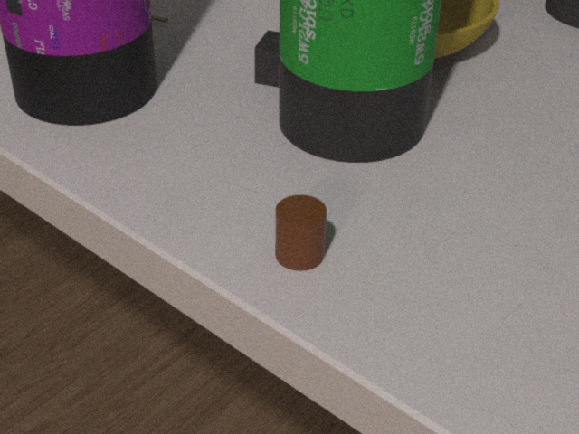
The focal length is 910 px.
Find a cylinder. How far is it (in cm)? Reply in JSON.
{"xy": [300, 232], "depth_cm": 36.7}
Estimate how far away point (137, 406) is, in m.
1.290
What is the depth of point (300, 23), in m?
0.410
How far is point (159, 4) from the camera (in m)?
0.578
